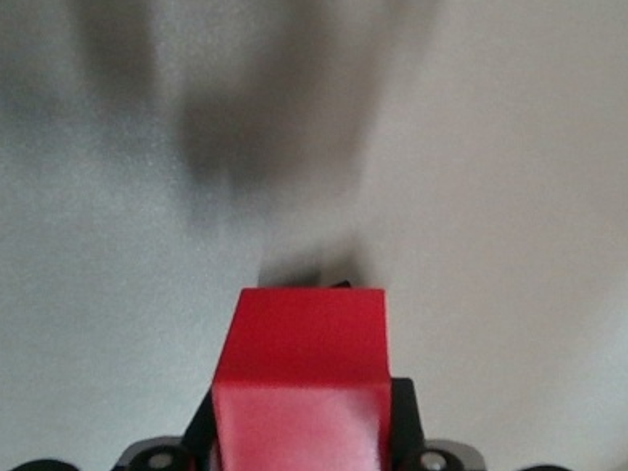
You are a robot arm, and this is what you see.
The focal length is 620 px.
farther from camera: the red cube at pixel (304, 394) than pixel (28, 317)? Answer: Nope.
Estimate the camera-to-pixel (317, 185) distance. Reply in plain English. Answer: Its depth is about 171 mm.
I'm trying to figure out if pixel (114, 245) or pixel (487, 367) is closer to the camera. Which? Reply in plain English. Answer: Pixel (114, 245) is closest.
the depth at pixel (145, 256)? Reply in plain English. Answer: That's 176 mm.
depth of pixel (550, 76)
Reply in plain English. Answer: Roughly 157 mm from the viewpoint.
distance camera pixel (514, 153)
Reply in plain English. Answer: Depth: 174 mm.
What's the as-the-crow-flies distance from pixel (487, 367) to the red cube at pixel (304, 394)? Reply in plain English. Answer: roughly 157 mm
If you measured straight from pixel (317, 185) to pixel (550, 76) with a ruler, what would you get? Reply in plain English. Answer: I'd say 68 mm.
